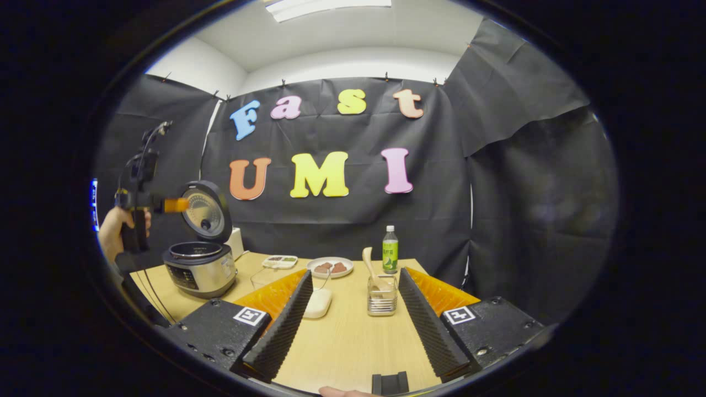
Operator: Distance of the wooden spoon at (370, 267) from the lens? No need to be exact.
Robot: About 17 inches.
Operator: Give the depth of the spot at pixel (385, 183) relative to the camera. No need to be exact.
Robot: About 37 inches.
Operator: What's the distance from my viewpoint to the spot at pixel (402, 96)? No need to be exact.
Robot: About 37 inches.
Operator: Measure the straight-line distance from the wooden spoon at (370, 267) to the spot at pixel (282, 316). No need to be exact.
Robot: About 16 inches.
Operator: Which object, the spot at pixel (416, 300) or the spot at pixel (343, 280), has more distance to the camera?
Robot: The spot at pixel (343, 280).
Operator: is the spot at pixel (471, 261) nearer to camera compared to the spot at pixel (282, 316)
Yes or no?
Robot: No.
Operator: Depth of the spot at pixel (408, 89) from the viewer? No need to be exact.
Robot: About 37 inches.
Operator: How far off is the spot at pixel (385, 183) from the spot at pixel (471, 261)? No need to be exact.
Robot: About 29 inches.
